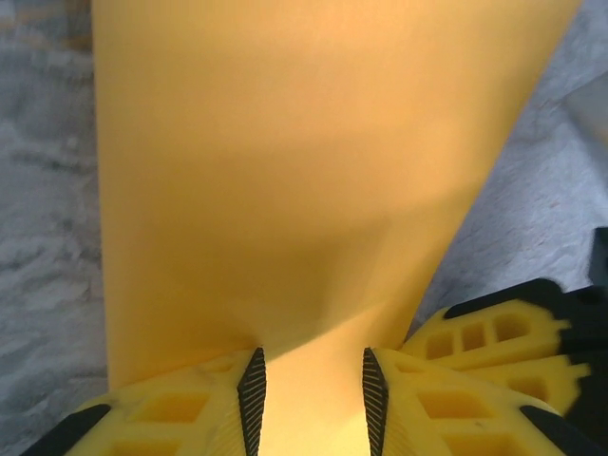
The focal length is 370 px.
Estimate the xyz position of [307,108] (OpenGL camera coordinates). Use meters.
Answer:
(0.000, 0.027, -0.085)

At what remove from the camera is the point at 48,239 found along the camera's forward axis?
0.220 feet

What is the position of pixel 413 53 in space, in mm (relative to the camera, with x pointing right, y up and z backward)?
(28, 47, -100)

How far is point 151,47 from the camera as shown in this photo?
0.07 metres

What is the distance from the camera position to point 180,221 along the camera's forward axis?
0.07 m

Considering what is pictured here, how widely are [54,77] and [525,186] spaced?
18.6cm

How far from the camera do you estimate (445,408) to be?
7.0cm

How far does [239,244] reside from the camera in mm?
85

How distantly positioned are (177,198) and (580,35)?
0.21 m

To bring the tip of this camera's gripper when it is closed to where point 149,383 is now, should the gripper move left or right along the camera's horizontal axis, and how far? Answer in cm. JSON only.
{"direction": "left", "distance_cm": 3.1}

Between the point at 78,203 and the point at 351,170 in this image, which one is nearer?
the point at 78,203

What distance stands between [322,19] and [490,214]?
0.12m

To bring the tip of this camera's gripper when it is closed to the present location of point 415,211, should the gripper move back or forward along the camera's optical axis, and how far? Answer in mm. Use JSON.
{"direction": "forward", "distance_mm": 28}

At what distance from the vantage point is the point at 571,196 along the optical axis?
21.4 cm

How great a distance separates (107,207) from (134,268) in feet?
0.04

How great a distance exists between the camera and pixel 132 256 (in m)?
0.07

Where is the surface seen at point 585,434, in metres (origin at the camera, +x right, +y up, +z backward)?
(0.062, -0.046, -0.083)

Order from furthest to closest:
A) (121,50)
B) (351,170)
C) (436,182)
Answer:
(436,182) → (351,170) → (121,50)

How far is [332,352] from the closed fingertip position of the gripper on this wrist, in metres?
0.02

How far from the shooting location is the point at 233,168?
7.8 cm

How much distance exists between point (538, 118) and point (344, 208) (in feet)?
0.41

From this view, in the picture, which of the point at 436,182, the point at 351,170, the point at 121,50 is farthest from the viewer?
the point at 436,182

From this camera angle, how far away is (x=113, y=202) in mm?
69

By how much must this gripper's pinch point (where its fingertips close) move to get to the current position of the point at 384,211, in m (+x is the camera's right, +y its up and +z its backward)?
(0.021, 0.040, -0.018)

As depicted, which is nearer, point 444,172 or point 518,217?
point 444,172

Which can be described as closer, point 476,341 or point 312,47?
point 312,47
